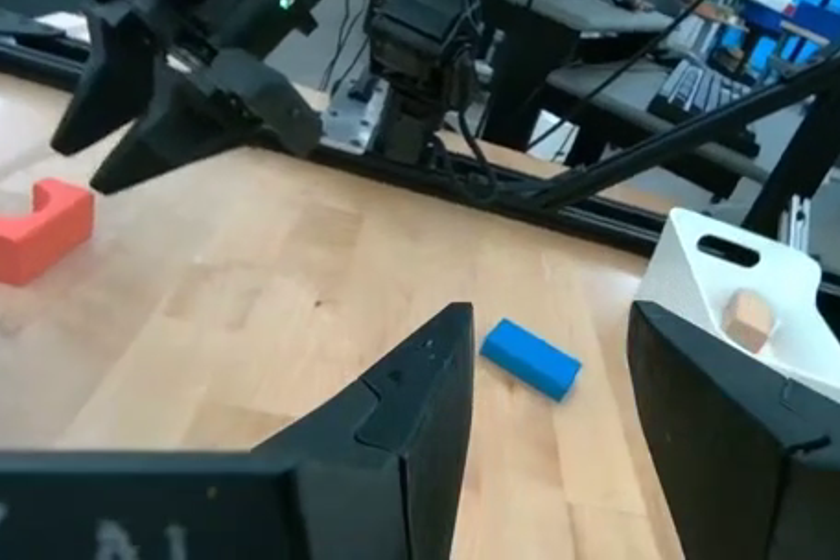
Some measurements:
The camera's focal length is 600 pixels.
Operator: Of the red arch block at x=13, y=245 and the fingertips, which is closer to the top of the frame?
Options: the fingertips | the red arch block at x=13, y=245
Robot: the red arch block at x=13, y=245
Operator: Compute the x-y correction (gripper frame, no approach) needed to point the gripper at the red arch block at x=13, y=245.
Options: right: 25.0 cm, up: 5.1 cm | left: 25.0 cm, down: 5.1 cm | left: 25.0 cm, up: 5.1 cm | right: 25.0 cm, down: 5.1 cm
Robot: left: 25.0 cm, down: 5.1 cm
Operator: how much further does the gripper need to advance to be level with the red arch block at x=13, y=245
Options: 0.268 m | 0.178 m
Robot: 0.178 m
